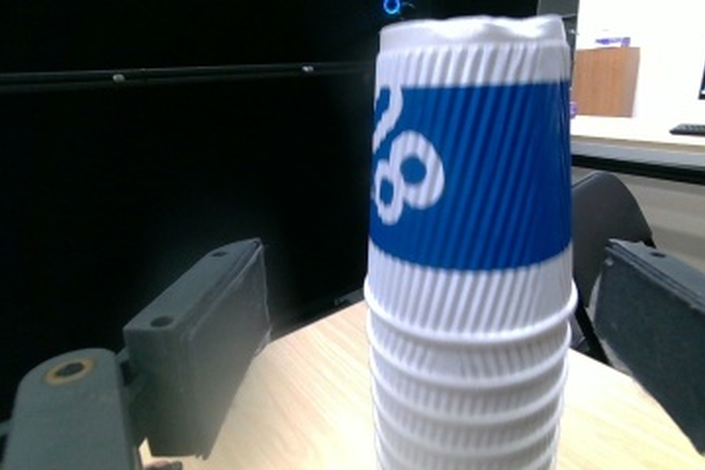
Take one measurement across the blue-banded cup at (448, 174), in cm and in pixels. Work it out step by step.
True size ≈ 6.2 cm
Endpoints: (373, 174), (568, 174)
Size in the image = 568 − 373 = 195 px
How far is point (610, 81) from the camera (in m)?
3.859
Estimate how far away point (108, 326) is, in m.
1.141
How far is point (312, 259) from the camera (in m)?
1.525
